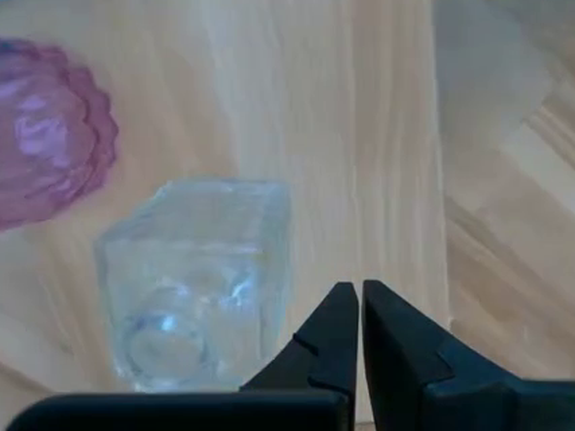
<question>What's the range from the camera to point 61,221 in inches?</question>
<answer>I'd say 8.3 inches.</answer>
<question>Is point 422,291 set back farther from the camera than point 19,103?</question>
<answer>Yes.</answer>
<question>Distance, point 61,221 to point 173,169 in inches?</question>
<answer>~2.5 inches</answer>
<question>How far away from the viewer does point 221,171 sit in inches?</question>
<answer>Around 7.7 inches.</answer>
<question>Of point 528,228 and point 173,169, which lies nearer to the camera?</question>
<answer>point 173,169</answer>
<question>please estimate depth for point 400,129
In inches, please.</question>
<answer>I'd estimate 7.0 inches.</answer>
<question>If you stretched a string from point 400,129 straight to point 221,171, how long would it be in inches?</question>
<answer>Best guess: 3.1 inches.</answer>
